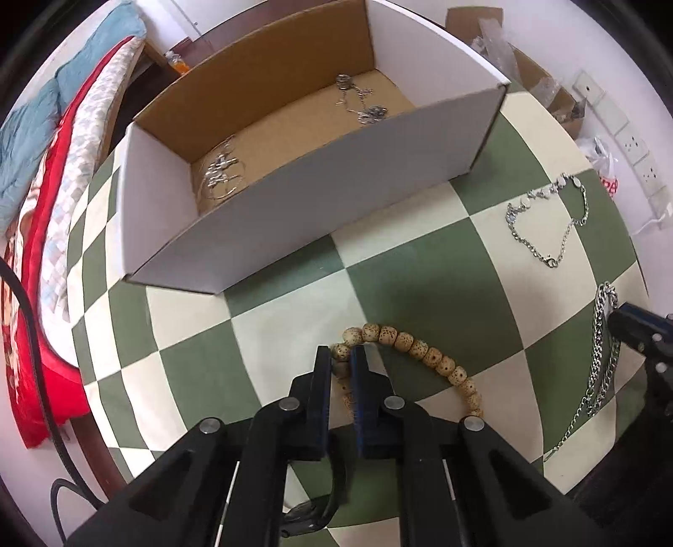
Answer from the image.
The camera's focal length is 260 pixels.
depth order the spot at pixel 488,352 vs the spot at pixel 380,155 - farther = The spot at pixel 488,352
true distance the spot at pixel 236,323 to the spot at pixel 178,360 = 6.1 centimetres
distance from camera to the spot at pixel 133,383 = 16.2 centimetres
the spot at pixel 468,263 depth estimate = 12.5 centimetres
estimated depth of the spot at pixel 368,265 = 13.5 centimetres
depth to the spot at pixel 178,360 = 15.3 centimetres
